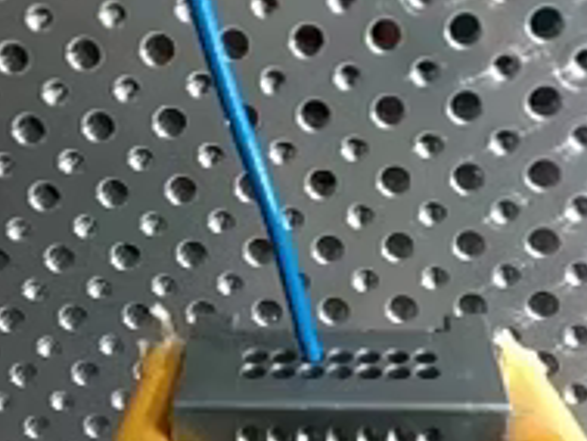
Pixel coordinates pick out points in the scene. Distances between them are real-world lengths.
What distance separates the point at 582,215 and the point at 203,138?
107 mm

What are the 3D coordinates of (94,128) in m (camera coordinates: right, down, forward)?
(-0.056, -0.026, 0.265)

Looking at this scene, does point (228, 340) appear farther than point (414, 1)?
No

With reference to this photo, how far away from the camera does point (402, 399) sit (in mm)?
113

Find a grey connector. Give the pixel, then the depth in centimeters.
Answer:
(343, 371), 11.9 centimeters

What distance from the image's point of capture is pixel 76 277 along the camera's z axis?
0.927 feet

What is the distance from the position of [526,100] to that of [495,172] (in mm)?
21

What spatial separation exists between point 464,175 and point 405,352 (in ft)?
0.470

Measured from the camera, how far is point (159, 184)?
26.6 cm

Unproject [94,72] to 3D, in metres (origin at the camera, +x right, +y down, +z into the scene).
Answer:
(-0.053, -0.040, 0.255)

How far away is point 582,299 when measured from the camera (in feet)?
0.864

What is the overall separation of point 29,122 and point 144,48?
43mm

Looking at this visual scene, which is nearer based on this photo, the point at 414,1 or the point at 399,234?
the point at 414,1

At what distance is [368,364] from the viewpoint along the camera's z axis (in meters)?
0.119

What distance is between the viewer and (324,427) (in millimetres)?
113

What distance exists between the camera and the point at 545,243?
26.1cm

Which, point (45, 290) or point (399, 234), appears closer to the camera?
point (399, 234)

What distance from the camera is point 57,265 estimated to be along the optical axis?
283 mm

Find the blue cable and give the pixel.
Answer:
(231, 91)
